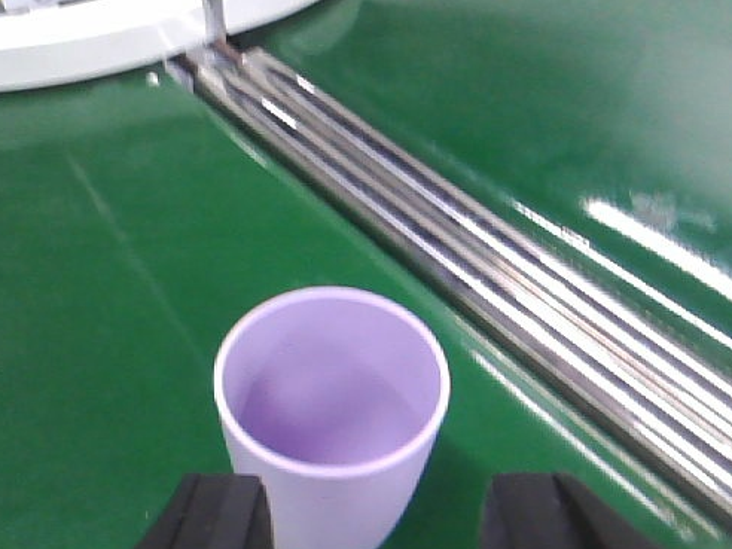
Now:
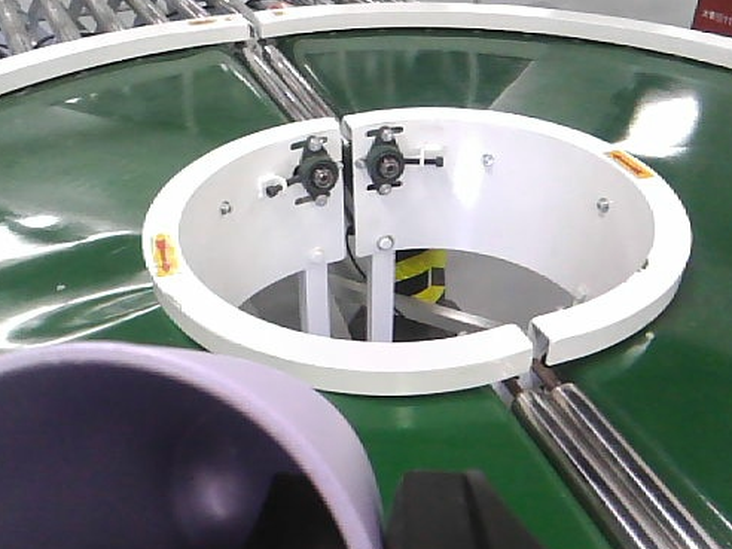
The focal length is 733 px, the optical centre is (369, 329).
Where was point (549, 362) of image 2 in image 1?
[230, 30]
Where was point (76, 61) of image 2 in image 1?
out of view
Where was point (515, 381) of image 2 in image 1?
[186, 57]
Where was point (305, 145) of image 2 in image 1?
out of view
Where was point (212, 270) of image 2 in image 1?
out of view
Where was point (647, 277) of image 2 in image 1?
out of view
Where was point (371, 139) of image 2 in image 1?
out of view
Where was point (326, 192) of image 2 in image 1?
out of view
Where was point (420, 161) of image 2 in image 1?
out of view
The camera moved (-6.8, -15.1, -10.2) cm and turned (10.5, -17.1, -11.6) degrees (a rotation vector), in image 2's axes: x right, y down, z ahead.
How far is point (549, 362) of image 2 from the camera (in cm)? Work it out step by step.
Same point in image 1: (230, 30)
Lens distortion: small
Corrected for the turn = (230, 30) rotated by (-10.5, 17.1, 11.6) degrees = (498, 179)
Parallax in y = 179 - 362 = -183 px
Pixels from centre = 179 - 329 = -150 px
Depth = (focal length * move down - pixels from centre * move ahead) / parallax = (733 * (-15.1) - (-150) * (-10.2)) / (-183) = (-11068.3 - 1530) / (-183) = -12598.3 / (-183) = 68.8 cm
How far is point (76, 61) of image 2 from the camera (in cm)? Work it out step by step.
Same point in image 1: out of view, so can't triangulate
Depth by eye ~ 130.6 cm
